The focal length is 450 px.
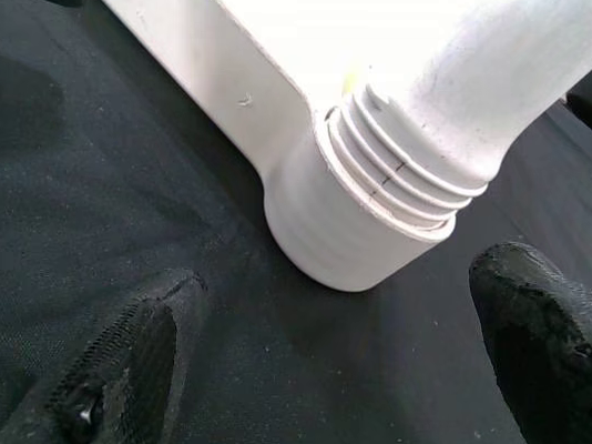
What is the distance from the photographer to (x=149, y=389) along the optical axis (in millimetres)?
72

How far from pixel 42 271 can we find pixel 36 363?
0.081 ft

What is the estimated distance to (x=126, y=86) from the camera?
0.573ft

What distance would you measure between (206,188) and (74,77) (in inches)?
2.41

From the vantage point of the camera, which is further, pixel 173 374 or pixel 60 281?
pixel 60 281

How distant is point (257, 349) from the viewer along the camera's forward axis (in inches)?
5.43

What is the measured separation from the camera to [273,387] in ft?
0.436

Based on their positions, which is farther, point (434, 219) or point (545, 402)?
point (434, 219)

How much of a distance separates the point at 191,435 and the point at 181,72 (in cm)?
12.8

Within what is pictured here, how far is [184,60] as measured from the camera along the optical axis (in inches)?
6.73

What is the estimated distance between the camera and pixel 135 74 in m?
0.181

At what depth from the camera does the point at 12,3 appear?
0.167 m

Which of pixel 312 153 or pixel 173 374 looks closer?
pixel 173 374

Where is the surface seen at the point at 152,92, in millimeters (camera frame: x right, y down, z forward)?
(-57, -51, 180)

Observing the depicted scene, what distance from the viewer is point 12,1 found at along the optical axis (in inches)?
6.60

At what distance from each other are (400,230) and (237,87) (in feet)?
0.253

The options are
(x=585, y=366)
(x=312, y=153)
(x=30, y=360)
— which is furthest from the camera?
(x=312, y=153)

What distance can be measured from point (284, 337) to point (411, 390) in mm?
55

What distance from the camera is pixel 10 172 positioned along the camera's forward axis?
0.419 ft

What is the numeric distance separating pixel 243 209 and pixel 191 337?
0.079 meters

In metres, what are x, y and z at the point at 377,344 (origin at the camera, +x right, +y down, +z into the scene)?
(0.030, 0.046, 0.167)

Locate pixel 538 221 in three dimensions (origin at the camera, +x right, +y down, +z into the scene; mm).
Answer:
(181, 0, 337)

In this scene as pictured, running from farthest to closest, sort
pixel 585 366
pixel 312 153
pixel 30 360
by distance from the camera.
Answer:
pixel 312 153
pixel 30 360
pixel 585 366
